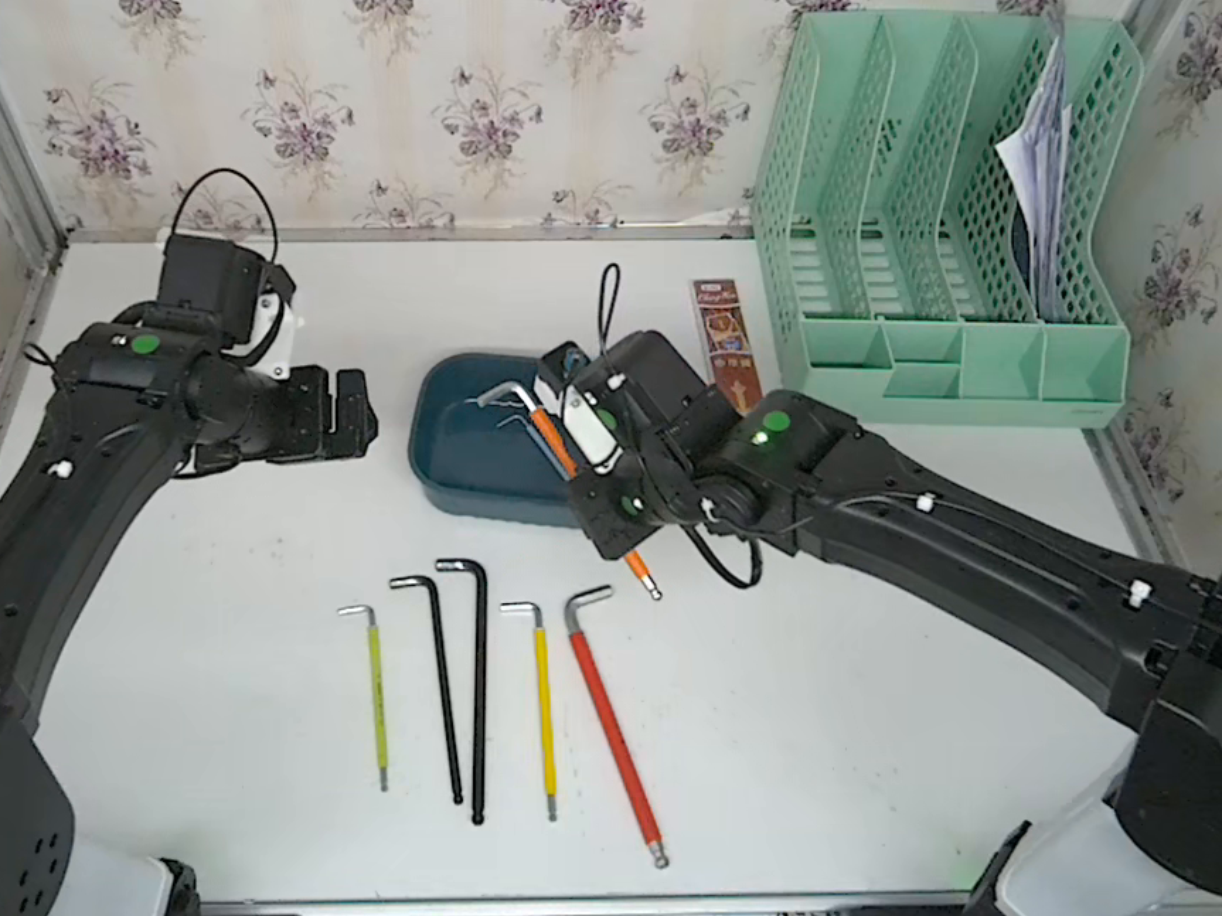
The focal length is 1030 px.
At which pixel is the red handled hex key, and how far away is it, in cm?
(616, 748), 84.8 cm
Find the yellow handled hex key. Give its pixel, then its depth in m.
(545, 666), 0.895 m
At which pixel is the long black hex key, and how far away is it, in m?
(479, 748), 0.846 m
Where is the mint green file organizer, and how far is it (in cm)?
(950, 204), 124.8 cm
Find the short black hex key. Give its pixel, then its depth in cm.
(417, 579), 94.4 cm
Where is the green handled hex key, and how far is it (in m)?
(380, 731), 0.864 m
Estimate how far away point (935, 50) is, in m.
1.100
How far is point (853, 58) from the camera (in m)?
1.103
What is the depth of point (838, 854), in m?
0.814
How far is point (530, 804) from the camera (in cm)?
82.0
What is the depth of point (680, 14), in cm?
107.2
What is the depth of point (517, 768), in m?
0.847
